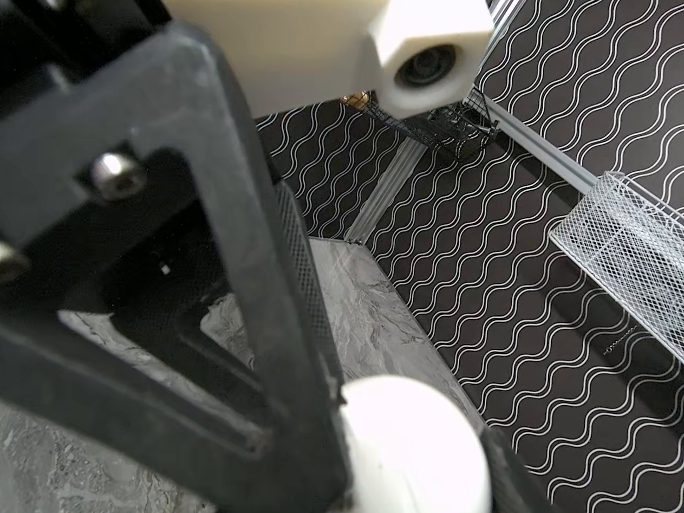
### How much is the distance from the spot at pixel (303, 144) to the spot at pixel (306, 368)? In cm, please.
Best guess: 66.3 cm.

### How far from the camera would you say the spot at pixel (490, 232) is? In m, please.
It's 0.685 m away.

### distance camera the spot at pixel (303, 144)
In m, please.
0.688 m from the camera.

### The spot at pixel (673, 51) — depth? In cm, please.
Estimated at 48.4 cm.

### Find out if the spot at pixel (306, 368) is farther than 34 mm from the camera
yep

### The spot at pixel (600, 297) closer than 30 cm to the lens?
nope

